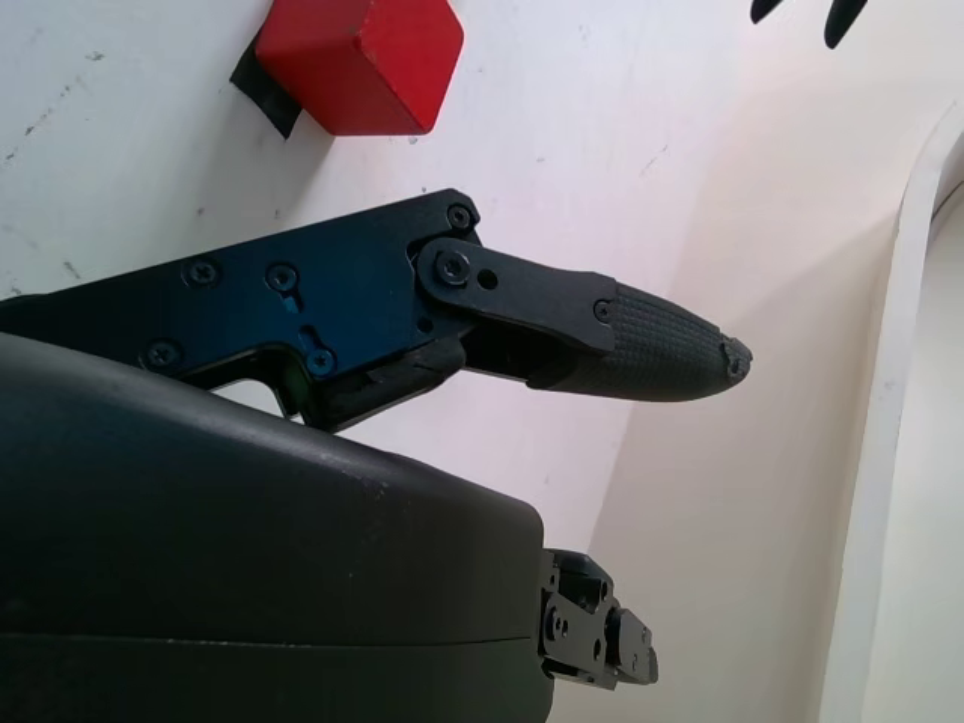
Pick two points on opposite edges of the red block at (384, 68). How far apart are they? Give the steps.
Physical size ~ 6.5 cm
Opposite edges: (262, 68), (454, 68)
Apparent size = 454 - 262 = 192 px
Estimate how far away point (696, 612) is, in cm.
69.0
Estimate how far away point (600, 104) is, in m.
0.447
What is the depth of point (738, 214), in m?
0.785
